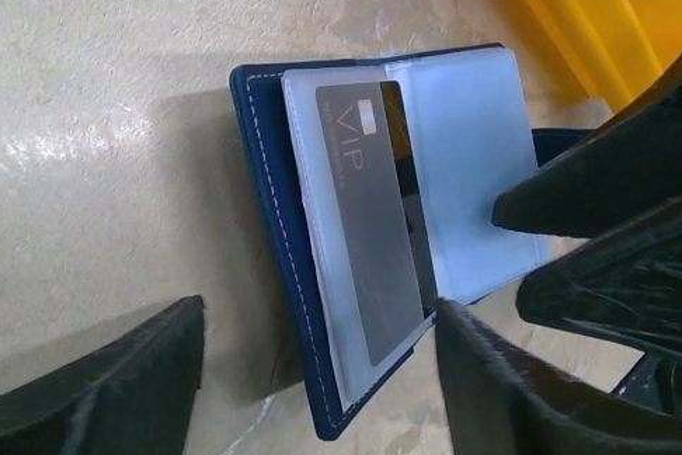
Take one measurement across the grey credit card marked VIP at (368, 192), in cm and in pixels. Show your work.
Real span: about 8.5 cm
Edges: (346, 84), (399, 344)
Span in pixels = sqrt((399 - 346)^2 + (344 - 84)^2) = 265 px
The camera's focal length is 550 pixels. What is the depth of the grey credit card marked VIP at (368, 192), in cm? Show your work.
Distance = focal length * real span / span in pixels = 550 * 8.5 / 265 = 17.6 cm
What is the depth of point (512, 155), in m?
0.230
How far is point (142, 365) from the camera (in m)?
0.101
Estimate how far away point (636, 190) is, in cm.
19.7
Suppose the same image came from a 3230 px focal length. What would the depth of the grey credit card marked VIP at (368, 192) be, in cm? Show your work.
Distance = focal length * real span / span in pixels = 3230 * 8.5 / 265 = 103.6 cm
